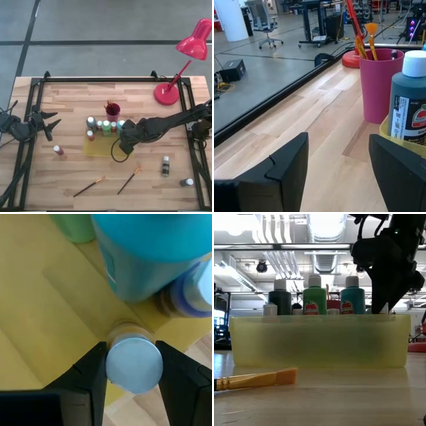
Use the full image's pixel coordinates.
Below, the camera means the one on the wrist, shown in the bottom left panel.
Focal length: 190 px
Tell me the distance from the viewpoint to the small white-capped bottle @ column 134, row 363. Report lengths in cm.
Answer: That's 8.8 centimetres.
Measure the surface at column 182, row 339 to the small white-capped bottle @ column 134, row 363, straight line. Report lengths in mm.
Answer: About 116 millimetres apart.
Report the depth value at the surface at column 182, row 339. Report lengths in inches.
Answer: Maybe 7.3 inches.
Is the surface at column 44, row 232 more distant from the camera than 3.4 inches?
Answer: Yep.
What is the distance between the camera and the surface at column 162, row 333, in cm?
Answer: Depth: 18.8 centimetres.
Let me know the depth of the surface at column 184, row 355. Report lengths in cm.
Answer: 8.5 centimetres.
